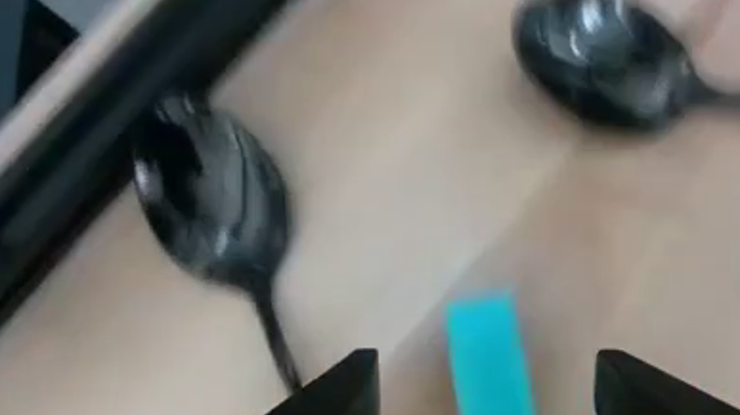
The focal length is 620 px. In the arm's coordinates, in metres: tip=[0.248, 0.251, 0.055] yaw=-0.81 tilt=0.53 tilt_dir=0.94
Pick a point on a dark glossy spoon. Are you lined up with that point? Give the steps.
Dark glossy spoon: at (209, 184)
Where the gripper would land: (491, 377)
Error right in the image ≈ -0.073 m
Error up in the image ≈ 0.050 m
Image right, in the arm's axes = (cos(yaw), sin(yaw)) = (cos(-0.81), sin(-0.81)) = (0.689, -0.724)
Image up, in the arm's axes = (-sin(yaw), cos(yaw)) = (0.724, 0.689)
Move = error right × image right + error up × image up = -0.073 × (0.689, -0.724) + 0.050 × (0.724, 0.689) = (-0.014, 0.087) m
Target = tip + move = (0.248, 0.251) + (-0.014, 0.087) = (0.234, 0.338) m
Distance to move = √((-0.014)² + 0.087²) = 0.088 m
Lined up (within 0.02 m)? 0.088 ≥ 0.02, so no
